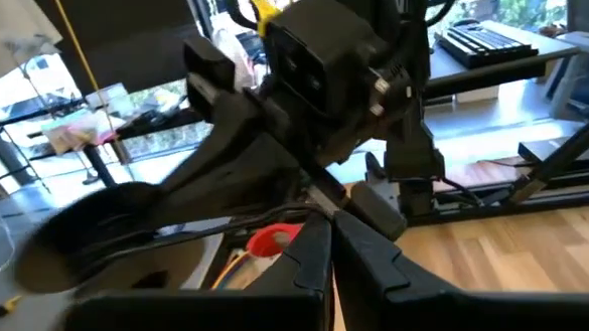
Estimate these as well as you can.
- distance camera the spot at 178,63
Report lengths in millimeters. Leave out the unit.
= 3219
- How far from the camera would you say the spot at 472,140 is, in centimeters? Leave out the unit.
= 226.2
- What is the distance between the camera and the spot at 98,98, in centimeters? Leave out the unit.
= 233.4
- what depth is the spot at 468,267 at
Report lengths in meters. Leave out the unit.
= 0.465
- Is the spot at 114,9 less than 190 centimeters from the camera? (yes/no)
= no
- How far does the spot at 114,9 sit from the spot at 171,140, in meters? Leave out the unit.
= 1.348
